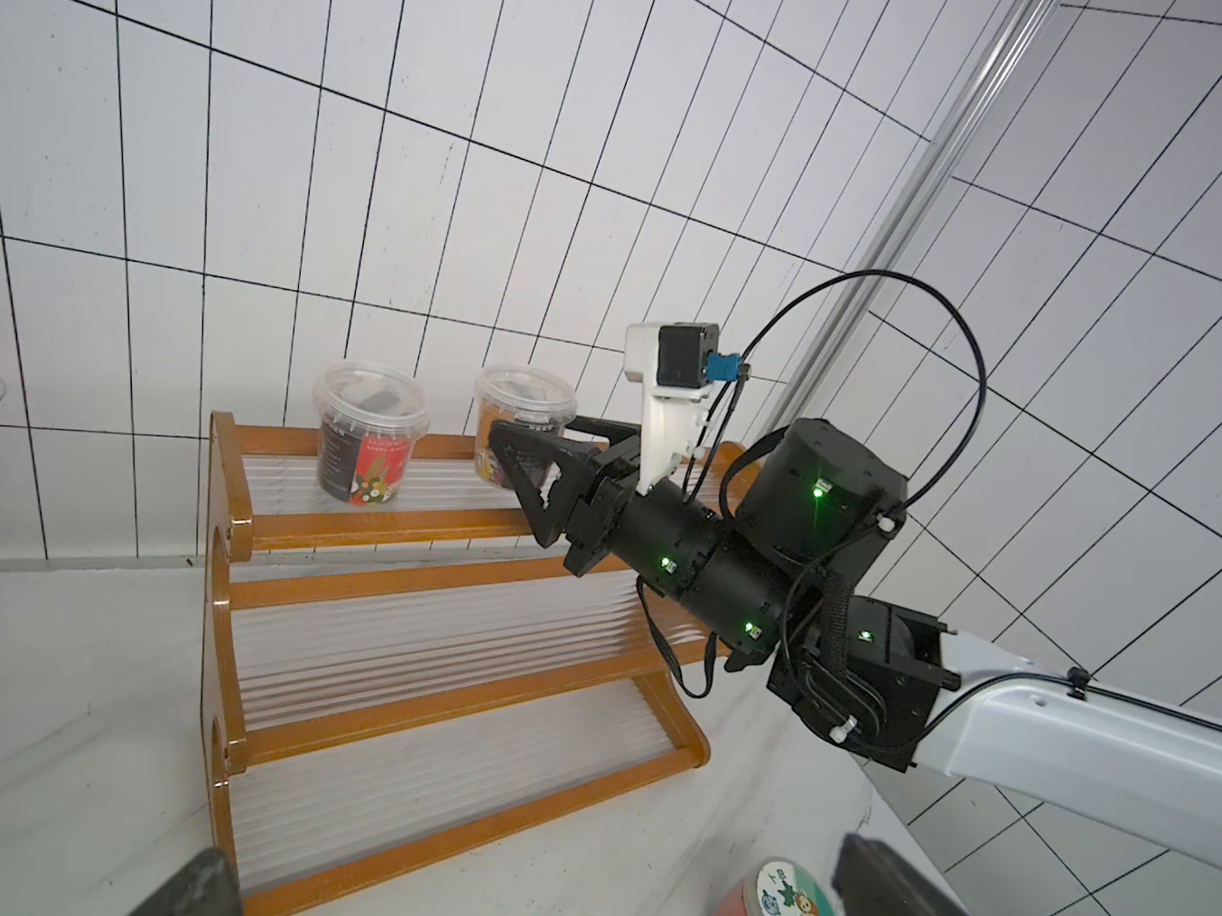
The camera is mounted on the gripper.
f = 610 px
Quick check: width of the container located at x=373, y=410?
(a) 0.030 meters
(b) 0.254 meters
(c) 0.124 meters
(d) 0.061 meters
(d)
